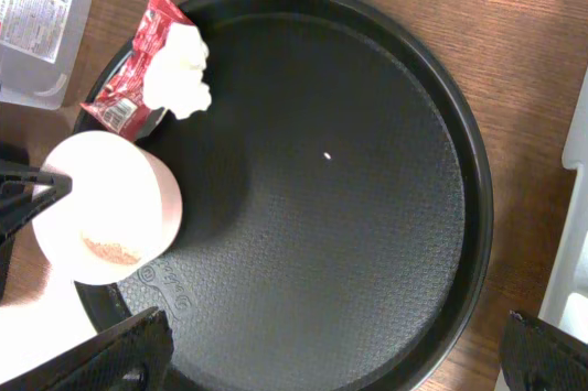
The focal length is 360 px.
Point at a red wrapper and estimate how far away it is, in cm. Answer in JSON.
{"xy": [119, 109], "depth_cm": 30.3}
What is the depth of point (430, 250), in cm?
27.3
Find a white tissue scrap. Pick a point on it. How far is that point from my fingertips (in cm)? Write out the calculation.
Where the fingertips would meet: at (334, 328), depth ≈ 9.5 cm
White tissue scrap: at (175, 91), depth ≈ 28.3 cm
Ahead = object depth - fingertip depth = 28.3 - 9.5 = 18.8 cm
Right of the fingertips ≈ -12.7 cm
Down from the fingertips ≈ -11.9 cm
Straight-line distance = √(ahead² + right² + down²) = √(18.8² + (-12.7)² + (-11.9)²) = 25.6 cm
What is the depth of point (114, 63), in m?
0.308
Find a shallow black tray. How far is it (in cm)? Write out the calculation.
Position in the image: (314, 280)
Edge pixels: (161, 159), (483, 279)
Size in pixels = √((483 - 161)² + (279 - 159)²) = 344 px
Physical size ≈ 28.3 cm
Depth = focal length × physical size / size in pixels = 360 × 28.3 / 344 = 29.6 cm
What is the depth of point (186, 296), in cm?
31.5
